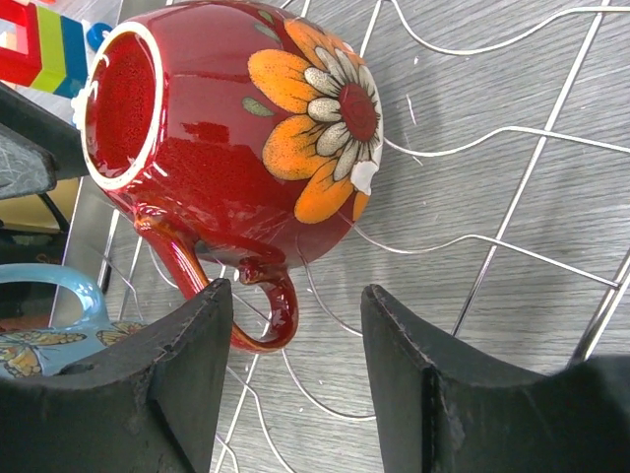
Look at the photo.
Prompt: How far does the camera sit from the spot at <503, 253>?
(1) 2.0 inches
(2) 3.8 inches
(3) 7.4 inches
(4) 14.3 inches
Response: 3

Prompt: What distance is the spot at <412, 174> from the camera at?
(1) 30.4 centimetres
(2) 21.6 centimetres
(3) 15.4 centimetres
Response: 2

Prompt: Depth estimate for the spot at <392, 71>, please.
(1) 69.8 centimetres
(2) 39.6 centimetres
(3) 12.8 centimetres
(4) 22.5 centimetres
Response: 4

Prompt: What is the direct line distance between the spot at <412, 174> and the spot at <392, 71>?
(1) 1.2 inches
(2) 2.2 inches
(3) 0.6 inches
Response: 2

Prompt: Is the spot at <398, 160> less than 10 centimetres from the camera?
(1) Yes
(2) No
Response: 2

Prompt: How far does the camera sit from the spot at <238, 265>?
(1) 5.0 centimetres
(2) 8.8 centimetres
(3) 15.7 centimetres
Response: 3

